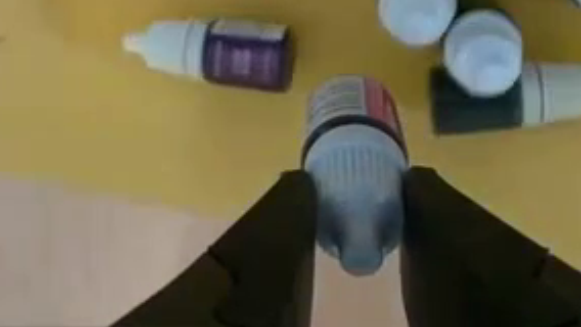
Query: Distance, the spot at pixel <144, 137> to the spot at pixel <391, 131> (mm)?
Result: It comes to 120 millimetres.
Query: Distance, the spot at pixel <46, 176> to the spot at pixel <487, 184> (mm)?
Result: It comes to 145 millimetres.
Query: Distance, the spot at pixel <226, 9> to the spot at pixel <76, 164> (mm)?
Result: It comes to 77 millimetres.
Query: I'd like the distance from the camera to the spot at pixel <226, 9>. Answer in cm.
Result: 19.0 centimetres or so.
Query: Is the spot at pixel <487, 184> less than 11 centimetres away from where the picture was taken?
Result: No.
